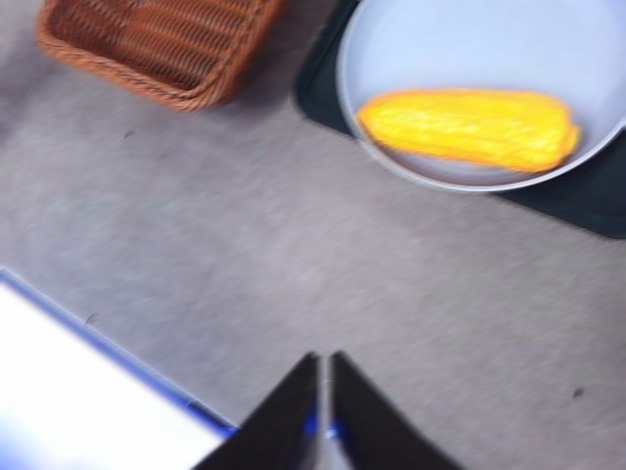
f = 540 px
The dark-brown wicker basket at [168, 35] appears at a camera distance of 472 millimeters.
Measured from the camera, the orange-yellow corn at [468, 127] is 329 millimeters away.
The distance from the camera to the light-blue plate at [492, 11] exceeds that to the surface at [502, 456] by 78 millimeters.
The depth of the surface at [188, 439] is 375 millimeters.
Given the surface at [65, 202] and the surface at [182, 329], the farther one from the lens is the surface at [65, 202].
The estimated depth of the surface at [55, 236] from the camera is 460 millimeters.
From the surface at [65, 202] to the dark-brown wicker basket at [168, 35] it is 169 millimeters.
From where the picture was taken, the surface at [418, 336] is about 350 millimeters away.
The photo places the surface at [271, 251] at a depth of 399 millimeters.
